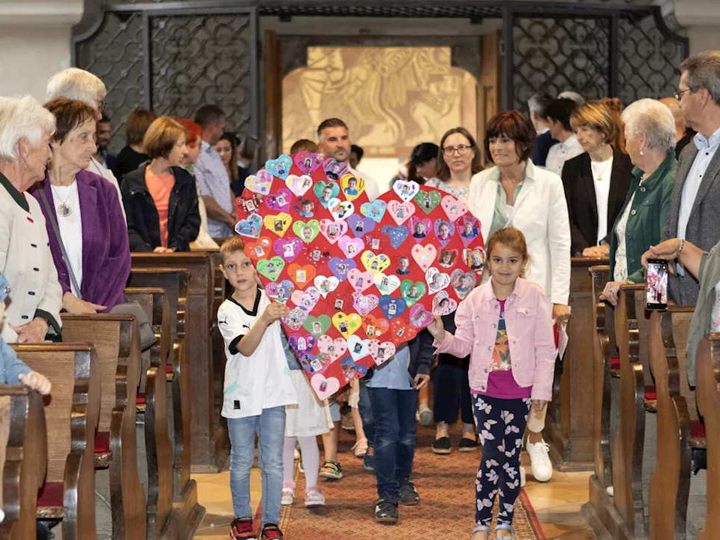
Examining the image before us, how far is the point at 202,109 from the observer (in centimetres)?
823

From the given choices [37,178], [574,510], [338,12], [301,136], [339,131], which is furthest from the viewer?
[301,136]

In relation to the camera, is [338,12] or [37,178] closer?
[37,178]

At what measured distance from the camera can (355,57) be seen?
43.6 feet

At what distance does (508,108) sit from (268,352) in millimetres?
5613

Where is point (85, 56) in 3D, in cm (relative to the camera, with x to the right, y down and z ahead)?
(-257, -200, 1058)

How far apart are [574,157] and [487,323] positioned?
2268 mm

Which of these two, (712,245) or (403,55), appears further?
(403,55)

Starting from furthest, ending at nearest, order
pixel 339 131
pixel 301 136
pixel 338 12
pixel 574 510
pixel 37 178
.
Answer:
1. pixel 301 136
2. pixel 338 12
3. pixel 339 131
4. pixel 574 510
5. pixel 37 178

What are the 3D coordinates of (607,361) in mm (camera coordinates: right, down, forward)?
(1071, 394, 4826)

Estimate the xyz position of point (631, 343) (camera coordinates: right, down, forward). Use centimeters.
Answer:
(106, 29, 437)

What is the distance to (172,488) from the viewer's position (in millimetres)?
4819

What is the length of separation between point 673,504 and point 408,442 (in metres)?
1.33

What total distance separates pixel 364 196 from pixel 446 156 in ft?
5.00

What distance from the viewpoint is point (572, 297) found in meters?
5.79

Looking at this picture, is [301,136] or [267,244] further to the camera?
[301,136]

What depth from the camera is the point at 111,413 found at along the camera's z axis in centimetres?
393

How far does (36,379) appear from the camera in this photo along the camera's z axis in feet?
9.88

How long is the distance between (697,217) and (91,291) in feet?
7.76

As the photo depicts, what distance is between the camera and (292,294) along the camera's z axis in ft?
14.3

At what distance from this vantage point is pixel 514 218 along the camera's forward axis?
17.7 feet

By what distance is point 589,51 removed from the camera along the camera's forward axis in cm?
1046

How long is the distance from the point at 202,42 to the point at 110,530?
245 inches
